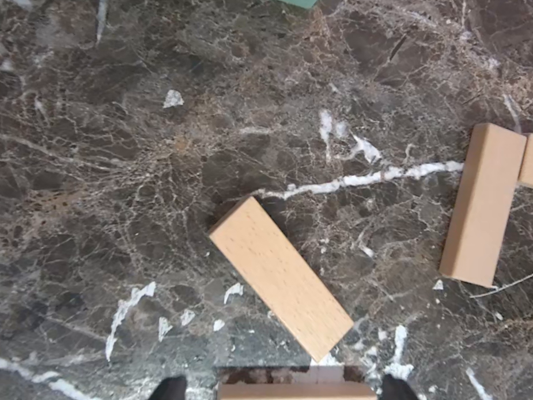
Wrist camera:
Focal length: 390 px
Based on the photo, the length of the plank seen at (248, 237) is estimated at 3.6 inches.
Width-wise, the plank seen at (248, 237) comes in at 1.1 inches.
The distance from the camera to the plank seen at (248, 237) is 7.9 inches.
